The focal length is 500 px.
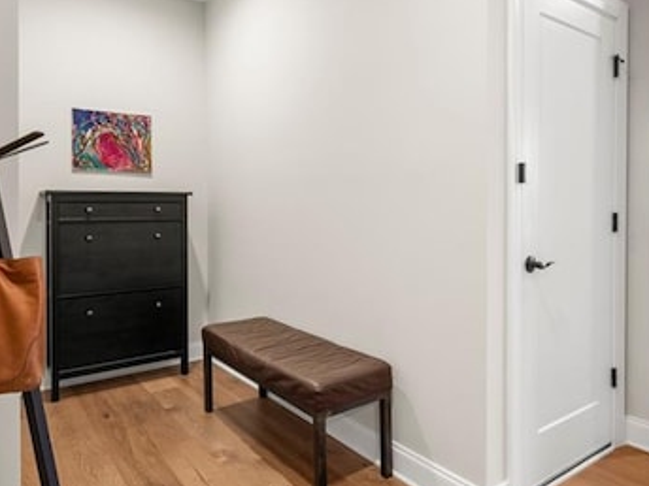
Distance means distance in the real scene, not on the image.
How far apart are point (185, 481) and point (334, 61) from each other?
2.05 metres

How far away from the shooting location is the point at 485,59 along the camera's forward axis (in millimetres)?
1749

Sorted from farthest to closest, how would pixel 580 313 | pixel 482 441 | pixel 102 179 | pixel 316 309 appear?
pixel 102 179 → pixel 316 309 → pixel 580 313 → pixel 482 441

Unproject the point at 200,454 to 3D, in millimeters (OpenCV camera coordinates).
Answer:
(-565, 971, 2439)

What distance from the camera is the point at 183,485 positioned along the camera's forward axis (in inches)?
86.3

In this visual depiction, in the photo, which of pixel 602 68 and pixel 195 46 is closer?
pixel 602 68

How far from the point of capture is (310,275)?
111 inches

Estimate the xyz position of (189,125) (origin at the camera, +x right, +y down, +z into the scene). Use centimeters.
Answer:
(-102, -91, 382)

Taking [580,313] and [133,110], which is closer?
[580,313]

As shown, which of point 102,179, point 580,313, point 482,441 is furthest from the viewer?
point 102,179

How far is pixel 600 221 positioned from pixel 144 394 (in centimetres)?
275

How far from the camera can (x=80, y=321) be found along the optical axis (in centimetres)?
314

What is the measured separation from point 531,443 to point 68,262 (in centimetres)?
264

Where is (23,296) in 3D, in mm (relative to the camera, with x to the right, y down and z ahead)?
(-665, 114, 1160)

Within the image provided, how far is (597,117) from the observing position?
224 cm

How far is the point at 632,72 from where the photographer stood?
235cm

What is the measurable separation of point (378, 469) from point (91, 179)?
8.54 feet

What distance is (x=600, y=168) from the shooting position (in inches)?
89.9

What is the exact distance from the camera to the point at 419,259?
2.09 m

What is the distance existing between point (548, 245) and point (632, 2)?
1346 millimetres

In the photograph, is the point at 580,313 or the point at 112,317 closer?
the point at 580,313

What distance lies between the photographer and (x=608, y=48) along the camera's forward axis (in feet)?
7.40

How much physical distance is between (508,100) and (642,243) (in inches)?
45.1
